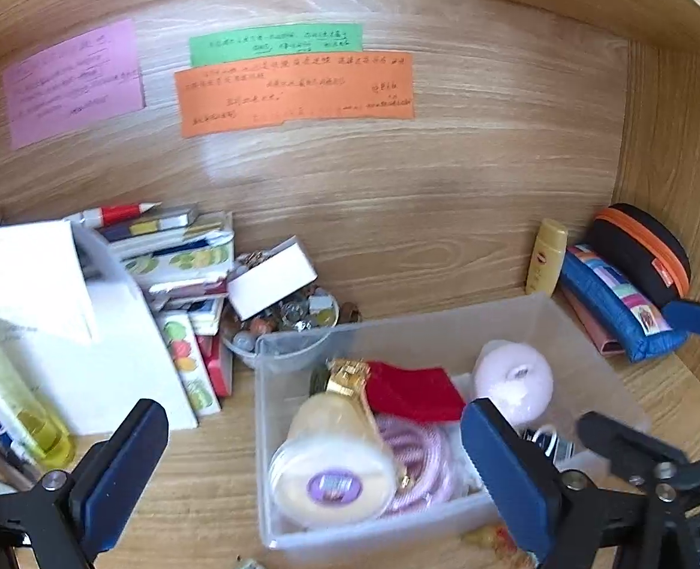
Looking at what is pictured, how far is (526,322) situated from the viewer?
32.0 cm

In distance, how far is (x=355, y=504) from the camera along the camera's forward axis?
0.572 feet

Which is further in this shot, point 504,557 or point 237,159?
point 237,159

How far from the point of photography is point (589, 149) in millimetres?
375

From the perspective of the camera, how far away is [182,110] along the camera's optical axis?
26.6cm

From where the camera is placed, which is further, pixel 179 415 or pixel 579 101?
pixel 579 101

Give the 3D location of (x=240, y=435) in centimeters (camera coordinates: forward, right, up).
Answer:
(27.8, -8.9, -12.5)

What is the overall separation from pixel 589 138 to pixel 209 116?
43.2 centimetres

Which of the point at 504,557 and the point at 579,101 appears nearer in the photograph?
the point at 504,557

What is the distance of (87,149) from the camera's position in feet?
0.835

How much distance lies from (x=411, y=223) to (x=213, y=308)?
0.217 metres

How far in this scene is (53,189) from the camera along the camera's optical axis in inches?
10.23

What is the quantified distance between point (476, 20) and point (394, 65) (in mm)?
103

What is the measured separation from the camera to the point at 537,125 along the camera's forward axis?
34.7cm

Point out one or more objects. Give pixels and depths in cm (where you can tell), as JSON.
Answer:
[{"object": "bin", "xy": [436, 530], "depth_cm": 19.0}, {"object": "pouch", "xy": [412, 392], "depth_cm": 22.6}, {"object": "pink ball", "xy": [514, 380], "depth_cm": 22.3}, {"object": "desk", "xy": [196, 512], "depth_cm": 21.5}, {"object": "cream roll", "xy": [334, 464], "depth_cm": 16.8}, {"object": "pink cord", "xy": [421, 452]}]

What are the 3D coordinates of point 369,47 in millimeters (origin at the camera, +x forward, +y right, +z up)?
(274, 22, 206)

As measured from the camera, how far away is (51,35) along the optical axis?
0.184 metres

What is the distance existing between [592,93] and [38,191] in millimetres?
620
